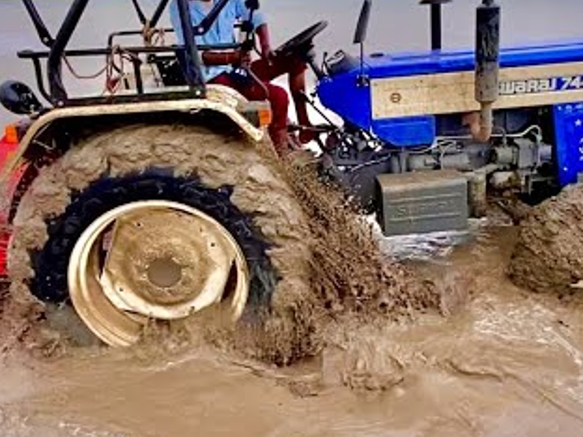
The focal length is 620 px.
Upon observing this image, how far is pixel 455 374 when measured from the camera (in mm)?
2630

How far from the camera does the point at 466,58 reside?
3468 millimetres

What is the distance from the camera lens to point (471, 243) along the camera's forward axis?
3944mm

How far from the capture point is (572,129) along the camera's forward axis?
3.59 metres

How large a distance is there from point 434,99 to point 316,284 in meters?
1.36

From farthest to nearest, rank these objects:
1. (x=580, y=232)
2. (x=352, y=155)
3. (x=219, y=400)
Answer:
(x=352, y=155) → (x=580, y=232) → (x=219, y=400)

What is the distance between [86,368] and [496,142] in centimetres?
256

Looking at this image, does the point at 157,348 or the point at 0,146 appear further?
the point at 0,146

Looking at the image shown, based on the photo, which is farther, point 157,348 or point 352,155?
point 352,155

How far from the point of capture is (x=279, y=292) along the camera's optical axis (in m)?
2.71

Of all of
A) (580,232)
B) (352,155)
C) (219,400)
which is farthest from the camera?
(352,155)

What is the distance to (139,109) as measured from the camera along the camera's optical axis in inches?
105

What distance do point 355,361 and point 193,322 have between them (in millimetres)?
763

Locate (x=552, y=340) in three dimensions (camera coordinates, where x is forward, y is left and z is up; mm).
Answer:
(2810, -1188, -553)

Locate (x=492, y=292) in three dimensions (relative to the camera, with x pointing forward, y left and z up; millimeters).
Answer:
(3232, -1057, -383)

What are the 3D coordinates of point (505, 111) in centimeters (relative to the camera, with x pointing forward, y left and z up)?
(366, -131, 66)

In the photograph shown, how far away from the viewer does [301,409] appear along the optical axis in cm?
247

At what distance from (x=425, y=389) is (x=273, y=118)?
1.77 meters

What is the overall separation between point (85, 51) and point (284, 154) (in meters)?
1.17

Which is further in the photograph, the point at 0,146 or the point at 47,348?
the point at 0,146

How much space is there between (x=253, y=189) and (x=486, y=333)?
4.22ft

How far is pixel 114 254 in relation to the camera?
113 inches

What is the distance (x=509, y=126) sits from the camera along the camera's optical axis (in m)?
3.68
